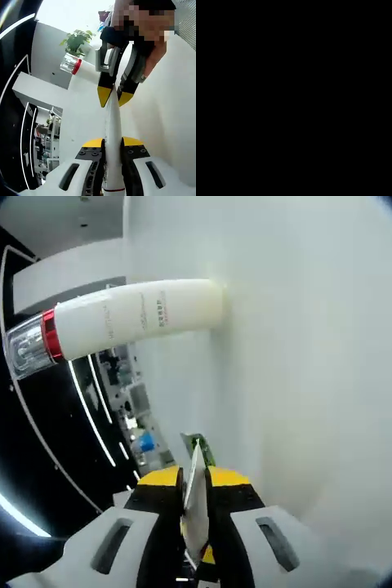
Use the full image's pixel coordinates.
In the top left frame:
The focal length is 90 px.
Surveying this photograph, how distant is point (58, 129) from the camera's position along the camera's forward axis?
138.14 inches

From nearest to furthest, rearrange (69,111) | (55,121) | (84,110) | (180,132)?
(180,132), (84,110), (69,111), (55,121)

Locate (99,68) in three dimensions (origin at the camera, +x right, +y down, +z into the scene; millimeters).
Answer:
(1, -40, 111)

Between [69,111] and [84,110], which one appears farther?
[69,111]

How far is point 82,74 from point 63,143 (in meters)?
0.676

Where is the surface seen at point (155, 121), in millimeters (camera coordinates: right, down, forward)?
(101, 43, 125)

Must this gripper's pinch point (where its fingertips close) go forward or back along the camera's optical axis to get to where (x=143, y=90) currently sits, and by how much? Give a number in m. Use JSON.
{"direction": "forward", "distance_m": 0.043}

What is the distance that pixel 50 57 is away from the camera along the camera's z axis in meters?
2.424

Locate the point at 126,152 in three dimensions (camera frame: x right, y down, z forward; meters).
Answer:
(0.024, 0.051, 0.065)

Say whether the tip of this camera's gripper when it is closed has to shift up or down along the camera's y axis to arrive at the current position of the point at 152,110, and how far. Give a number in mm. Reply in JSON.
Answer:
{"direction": "up", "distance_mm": 27}

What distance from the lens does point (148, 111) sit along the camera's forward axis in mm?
145

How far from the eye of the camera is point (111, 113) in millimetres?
121

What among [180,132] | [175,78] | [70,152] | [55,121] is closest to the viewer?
[180,132]

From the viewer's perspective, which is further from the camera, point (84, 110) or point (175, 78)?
point (84, 110)

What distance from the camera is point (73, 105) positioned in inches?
24.86

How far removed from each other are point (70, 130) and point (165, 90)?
573 mm

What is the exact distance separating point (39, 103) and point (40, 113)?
2944mm

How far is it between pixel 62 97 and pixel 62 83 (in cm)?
100.9

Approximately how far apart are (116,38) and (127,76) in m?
0.054

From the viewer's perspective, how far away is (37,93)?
2.290 meters

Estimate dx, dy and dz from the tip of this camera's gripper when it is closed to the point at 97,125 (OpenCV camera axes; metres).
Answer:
(-0.018, 0.041, 0.154)

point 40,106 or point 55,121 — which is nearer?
point 55,121

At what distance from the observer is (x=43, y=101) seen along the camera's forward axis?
2.321 meters

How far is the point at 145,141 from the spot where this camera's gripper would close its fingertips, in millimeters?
77

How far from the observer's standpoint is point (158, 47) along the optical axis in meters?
0.073

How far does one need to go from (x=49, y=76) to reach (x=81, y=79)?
10.632 ft

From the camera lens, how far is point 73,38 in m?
0.722
